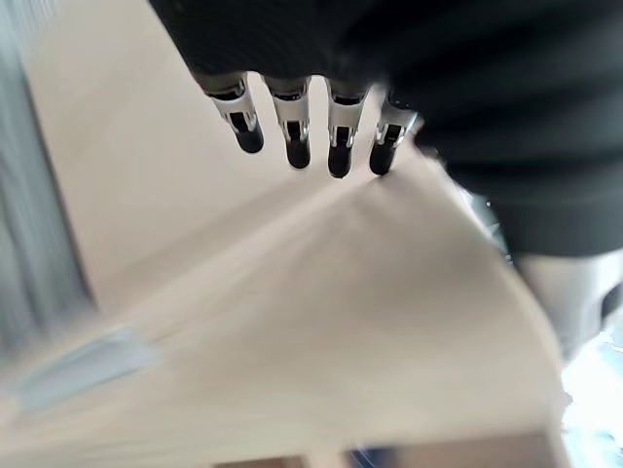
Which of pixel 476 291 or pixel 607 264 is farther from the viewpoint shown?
pixel 476 291

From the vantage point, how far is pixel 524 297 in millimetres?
216

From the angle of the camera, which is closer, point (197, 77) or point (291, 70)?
point (291, 70)

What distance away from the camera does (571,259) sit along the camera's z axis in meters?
0.092

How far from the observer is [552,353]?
0.434 feet

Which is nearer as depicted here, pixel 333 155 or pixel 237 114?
pixel 237 114

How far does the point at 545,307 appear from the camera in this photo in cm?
11.9

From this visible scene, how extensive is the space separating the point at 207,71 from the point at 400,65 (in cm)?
4.6

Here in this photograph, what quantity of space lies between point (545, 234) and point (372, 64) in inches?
2.79

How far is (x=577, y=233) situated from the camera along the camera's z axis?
0.084 m

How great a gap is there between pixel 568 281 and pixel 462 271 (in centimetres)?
15.6

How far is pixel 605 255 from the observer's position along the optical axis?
3.42 inches

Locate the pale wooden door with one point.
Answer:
[292, 292]

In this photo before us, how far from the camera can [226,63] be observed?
0.227 feet

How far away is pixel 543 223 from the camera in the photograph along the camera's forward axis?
0.088 metres

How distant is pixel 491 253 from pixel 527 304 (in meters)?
0.046

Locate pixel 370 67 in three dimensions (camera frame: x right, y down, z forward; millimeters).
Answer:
(10, -36, 62)

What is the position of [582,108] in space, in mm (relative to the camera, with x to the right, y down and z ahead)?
(42, -22, 49)
